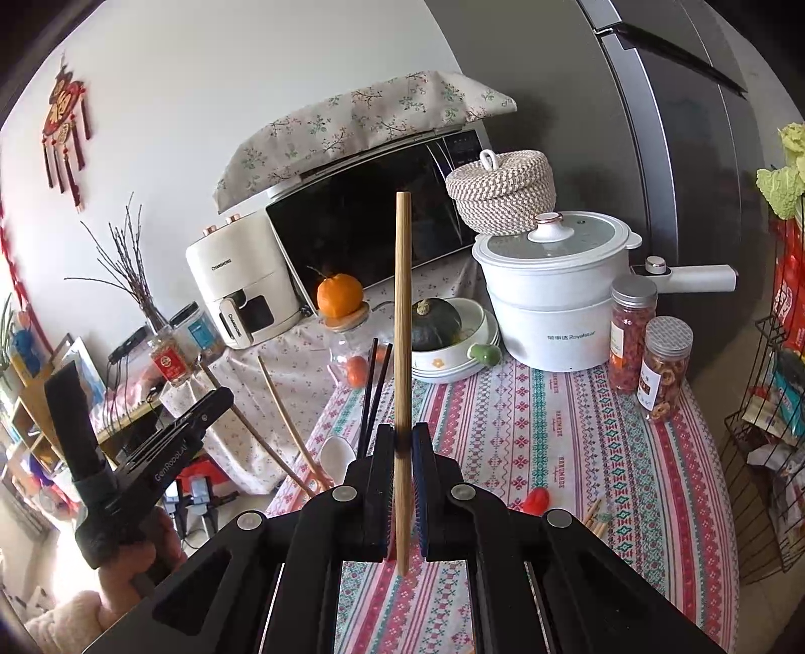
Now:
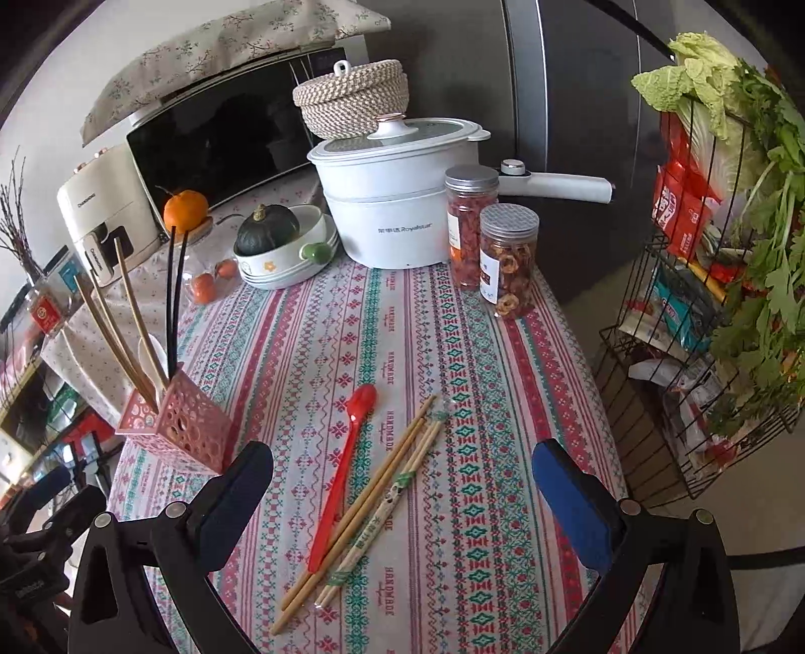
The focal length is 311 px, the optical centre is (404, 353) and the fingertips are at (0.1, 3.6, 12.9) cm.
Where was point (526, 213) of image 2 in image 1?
[681, 327]
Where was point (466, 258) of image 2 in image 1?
[627, 366]
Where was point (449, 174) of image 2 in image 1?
[615, 288]
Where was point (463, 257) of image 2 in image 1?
[623, 365]
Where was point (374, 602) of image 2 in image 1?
out of view
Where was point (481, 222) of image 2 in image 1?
[647, 338]
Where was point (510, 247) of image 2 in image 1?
[669, 362]
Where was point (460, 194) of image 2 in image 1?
[625, 308]
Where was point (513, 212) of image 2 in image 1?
[671, 327]
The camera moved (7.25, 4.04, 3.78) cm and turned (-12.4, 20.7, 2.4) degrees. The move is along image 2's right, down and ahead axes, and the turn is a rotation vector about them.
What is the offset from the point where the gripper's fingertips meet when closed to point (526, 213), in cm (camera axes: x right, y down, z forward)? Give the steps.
Same point in image 1: (681, 327)
Lens distortion: too large to triangulate
Estimated depth ~ 26.2 cm
Right of the camera ~ 11.7 cm
Down from the camera ~ -13.6 cm
Offset = (right, down, depth) - fingertips = (11.7, -13.6, 26.2) - (0.1, 3.6, 12.9) = (11.6, -17.2, 13.3) cm
Between the fingers? no
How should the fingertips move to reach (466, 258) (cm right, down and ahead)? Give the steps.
Same point in image 1: (627, 366)
Lens distortion: too large to triangulate
Estimated depth ~ 33.7 cm
Right of the camera ~ 7.1 cm
Down from the camera ~ -10.9 cm
Offset = (right, down, depth) - fingertips = (7.1, -10.9, 33.7) - (0.1, 3.6, 12.9) = (7.0, -14.5, 20.8) cm
Between the fingers? no
